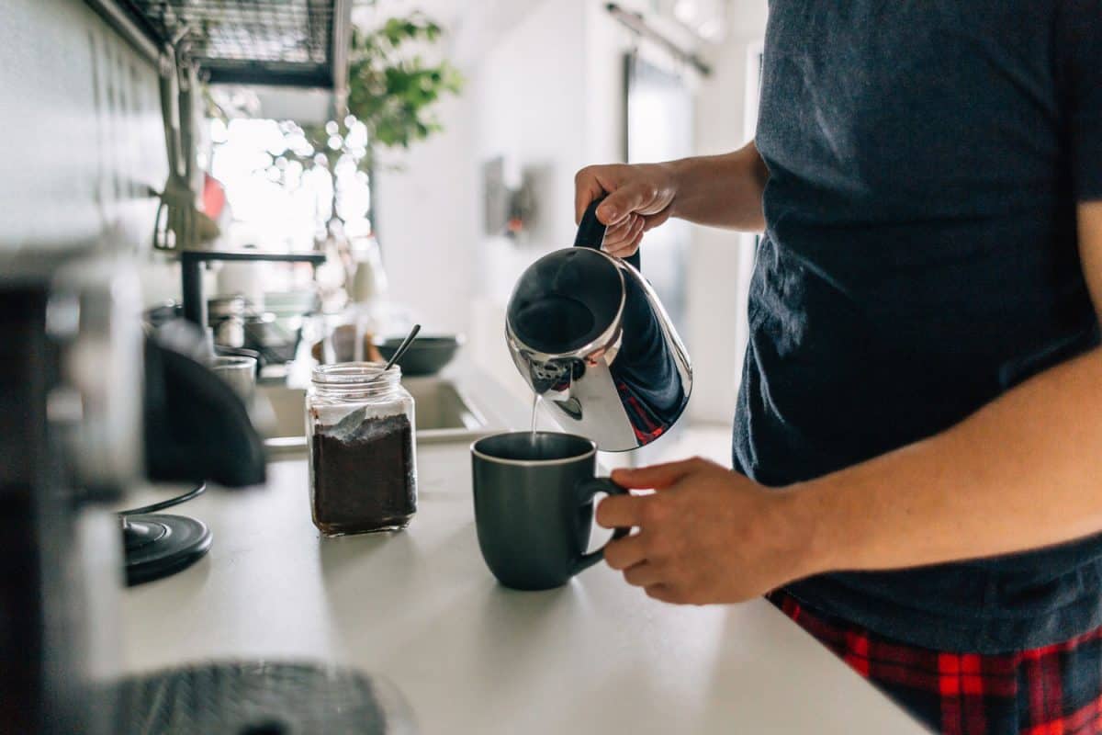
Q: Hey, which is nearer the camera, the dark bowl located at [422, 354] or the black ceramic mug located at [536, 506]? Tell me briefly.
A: Going with the black ceramic mug.
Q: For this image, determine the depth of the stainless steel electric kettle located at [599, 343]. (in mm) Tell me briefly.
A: Around 688 millimetres.
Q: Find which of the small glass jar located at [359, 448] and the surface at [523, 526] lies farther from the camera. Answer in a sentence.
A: My answer is the small glass jar located at [359, 448].
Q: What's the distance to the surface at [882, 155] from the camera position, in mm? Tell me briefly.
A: Depth: 703 millimetres.
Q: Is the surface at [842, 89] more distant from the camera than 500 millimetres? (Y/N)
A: Y
